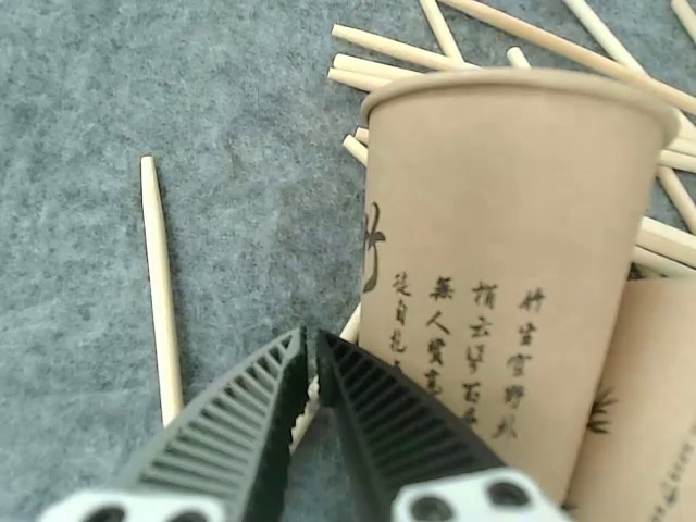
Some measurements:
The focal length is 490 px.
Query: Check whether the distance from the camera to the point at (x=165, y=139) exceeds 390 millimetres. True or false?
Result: False.
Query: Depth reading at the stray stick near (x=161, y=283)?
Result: 160 millimetres.
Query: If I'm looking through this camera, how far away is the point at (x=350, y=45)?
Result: 181 millimetres.
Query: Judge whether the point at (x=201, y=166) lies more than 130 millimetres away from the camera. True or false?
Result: True.
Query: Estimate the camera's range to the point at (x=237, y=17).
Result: 176 millimetres.
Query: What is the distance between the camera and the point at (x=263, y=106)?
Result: 174 millimetres.
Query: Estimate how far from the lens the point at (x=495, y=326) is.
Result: 102 millimetres.
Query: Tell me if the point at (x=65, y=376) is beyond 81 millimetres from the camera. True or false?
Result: True.
